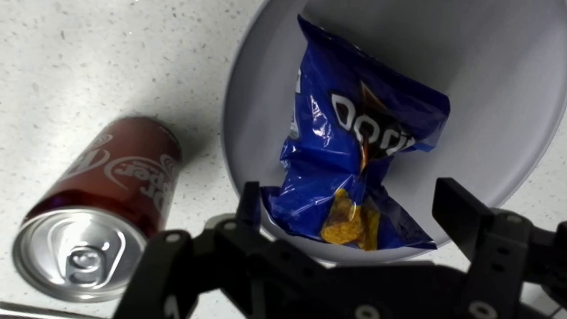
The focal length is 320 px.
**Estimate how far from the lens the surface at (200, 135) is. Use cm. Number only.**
23.2

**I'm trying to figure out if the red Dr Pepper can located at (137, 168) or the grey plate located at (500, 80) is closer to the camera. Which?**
red Dr Pepper can

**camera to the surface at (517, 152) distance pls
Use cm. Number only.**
27.6

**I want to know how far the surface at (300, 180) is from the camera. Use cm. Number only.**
20.5

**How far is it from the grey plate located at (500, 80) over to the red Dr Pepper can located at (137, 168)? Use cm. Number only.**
26.2

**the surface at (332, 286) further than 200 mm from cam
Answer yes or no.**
No.

